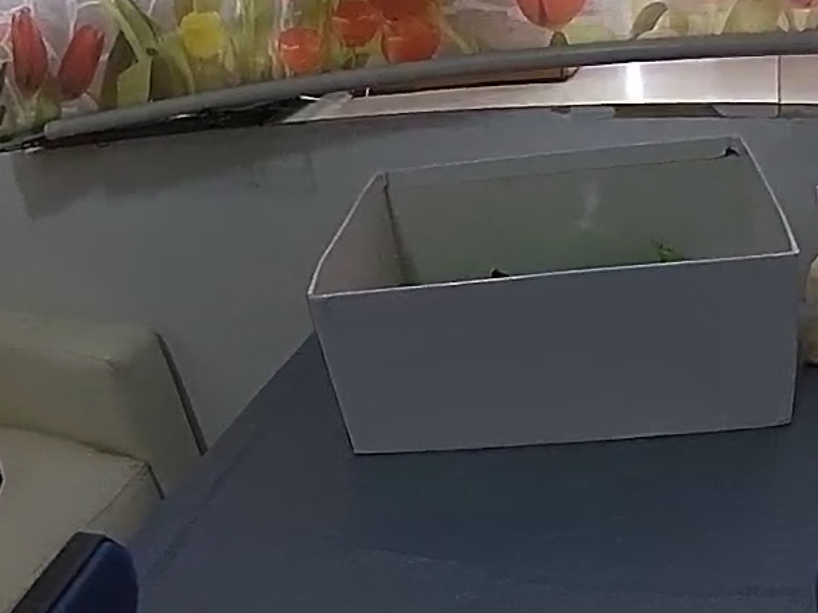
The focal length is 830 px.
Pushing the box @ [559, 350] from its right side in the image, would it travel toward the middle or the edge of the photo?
the middle

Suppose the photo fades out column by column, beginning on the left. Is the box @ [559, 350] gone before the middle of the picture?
no

